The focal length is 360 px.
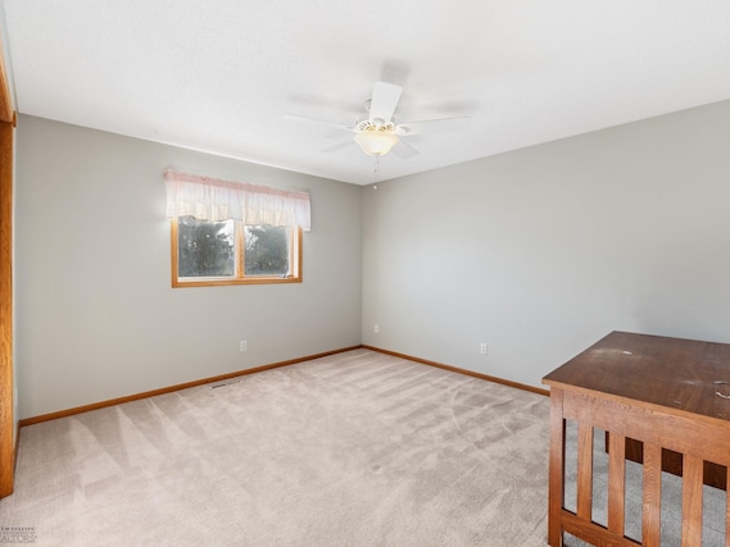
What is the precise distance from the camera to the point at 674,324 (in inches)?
109

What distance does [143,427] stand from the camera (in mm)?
2843

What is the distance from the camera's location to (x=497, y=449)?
2.48 metres

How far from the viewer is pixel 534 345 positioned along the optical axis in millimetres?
3577

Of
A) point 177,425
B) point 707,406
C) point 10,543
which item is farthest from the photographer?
point 177,425

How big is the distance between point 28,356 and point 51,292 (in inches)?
20.5

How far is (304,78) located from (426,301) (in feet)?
9.85

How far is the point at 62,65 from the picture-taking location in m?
2.17

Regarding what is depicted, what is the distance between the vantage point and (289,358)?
458 centimetres

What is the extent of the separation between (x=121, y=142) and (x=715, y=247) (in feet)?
16.1

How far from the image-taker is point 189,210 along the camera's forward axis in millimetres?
3626

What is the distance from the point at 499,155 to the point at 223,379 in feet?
12.5

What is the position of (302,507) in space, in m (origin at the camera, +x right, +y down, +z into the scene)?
(-0.33, 1.25, 1.93)

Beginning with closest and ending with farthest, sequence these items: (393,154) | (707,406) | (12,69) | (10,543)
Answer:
(707,406), (10,543), (12,69), (393,154)

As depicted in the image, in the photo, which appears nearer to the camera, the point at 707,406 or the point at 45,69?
the point at 707,406

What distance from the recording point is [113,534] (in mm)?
1735

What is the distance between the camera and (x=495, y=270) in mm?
3851

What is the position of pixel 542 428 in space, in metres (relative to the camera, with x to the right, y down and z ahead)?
(1.38, 1.20, 2.78)

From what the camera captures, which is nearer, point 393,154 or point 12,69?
point 12,69

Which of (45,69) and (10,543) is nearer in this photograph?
(10,543)

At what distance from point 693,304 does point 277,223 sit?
13.0 ft

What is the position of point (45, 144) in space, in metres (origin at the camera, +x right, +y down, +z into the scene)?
(-2.56, -1.04, 2.94)

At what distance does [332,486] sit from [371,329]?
3.25 m
